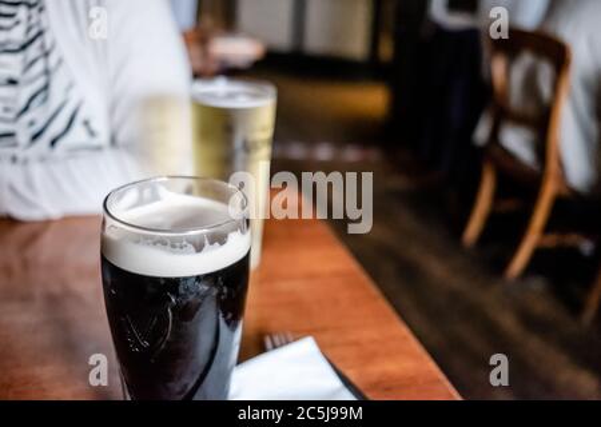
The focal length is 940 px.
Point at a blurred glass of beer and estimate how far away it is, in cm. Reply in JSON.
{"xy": [237, 139], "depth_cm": 72.1}
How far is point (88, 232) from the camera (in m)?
0.845
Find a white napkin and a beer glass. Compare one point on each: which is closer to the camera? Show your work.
White napkin: pixel (289, 375), depth ≈ 66.9 cm
Beer glass: pixel (176, 284), depth ≈ 55.9 cm
Compare the depths: 55.9 < 66.9
Closer to the camera: beer glass
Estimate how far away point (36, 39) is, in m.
0.934
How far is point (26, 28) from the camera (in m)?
0.932
